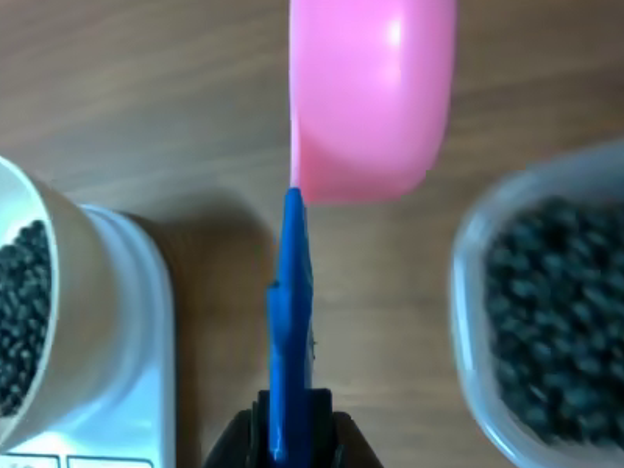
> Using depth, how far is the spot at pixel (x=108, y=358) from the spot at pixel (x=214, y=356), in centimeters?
Approximately 6.1 cm
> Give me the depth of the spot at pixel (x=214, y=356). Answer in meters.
Approximately 0.301 m
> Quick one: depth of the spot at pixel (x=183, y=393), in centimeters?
Approximately 30.4 cm
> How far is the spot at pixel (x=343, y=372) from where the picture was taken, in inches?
Approximately 10.6 in
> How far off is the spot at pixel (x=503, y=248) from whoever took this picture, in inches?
Approximately 7.6 in
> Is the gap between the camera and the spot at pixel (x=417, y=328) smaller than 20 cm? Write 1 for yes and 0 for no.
0
